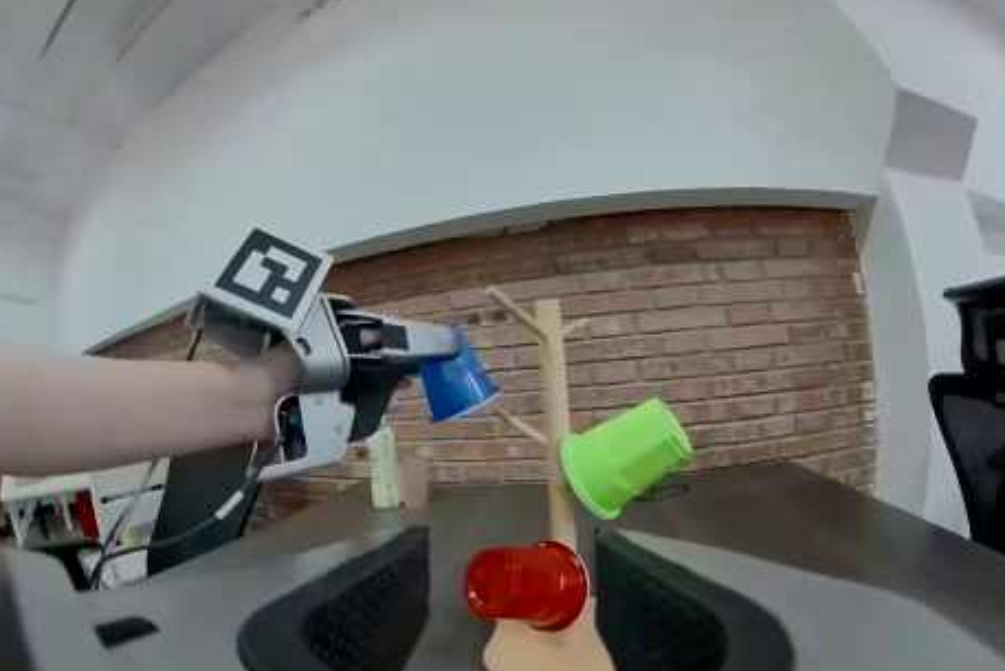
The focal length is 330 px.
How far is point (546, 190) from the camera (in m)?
0.714
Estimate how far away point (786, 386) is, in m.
0.705
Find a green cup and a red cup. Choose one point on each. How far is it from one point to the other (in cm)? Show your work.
Green cup: pixel (632, 449), depth ≈ 21.4 cm
Red cup: pixel (535, 584), depth ≈ 20.2 cm
Offset across the image ≈ 11.3 cm
Depth offset = 21.4 - 20.2 = 1.2 cm
Distance = √(offset across the image² + depth offset²) = √(11.3² + 1.2²) = 11.4 cm
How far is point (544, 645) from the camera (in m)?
0.267
